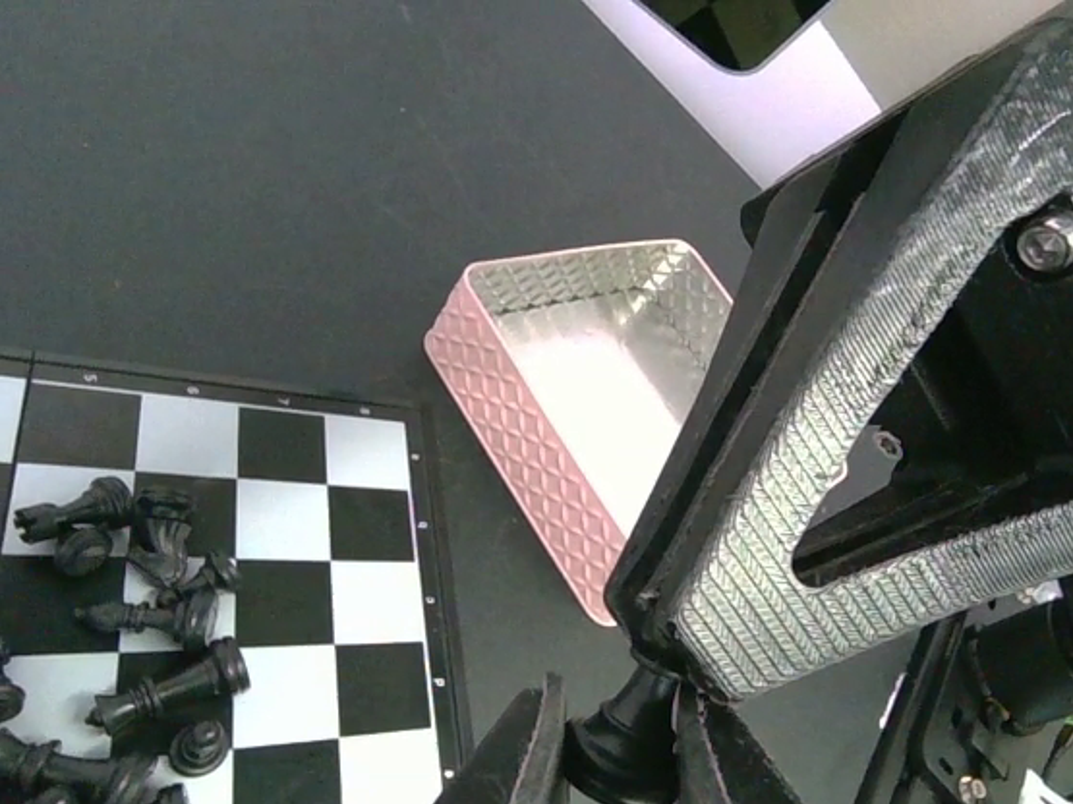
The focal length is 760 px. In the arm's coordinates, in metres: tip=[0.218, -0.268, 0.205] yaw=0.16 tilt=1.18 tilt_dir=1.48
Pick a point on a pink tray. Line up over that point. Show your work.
Pink tray: pixel (559, 368)
Going straight down, the gripper lands at: (624, 730)
Offset right in the image: about 0.067 m, after correcting for the viewing angle (in raw pixels, the point is left of the landing spot)
Offset up in the image: about 0.263 m
Image right, in the arm's axes = (cos(yaw), sin(yaw)) = (cos(0.16), sin(0.16)) = (0.987, 0.159)
Image up, in the arm's axes = (-sin(yaw), cos(yaw)) = (-0.159, 0.987)
Move = offset right * image right + offset up * image up = 0.067 * (0.987, 0.159) + 0.263 * (-0.159, 0.987) = (0.024, 0.270) m
Target = tip + move = (0.218, -0.268) + (0.024, 0.270) = (0.242, 0.002) m
Distance to move = sqrt(0.024^2 + 0.270^2) = 0.271 m
Lined up before moving (within 0.02 m)? 0.271 >= 0.02, so no
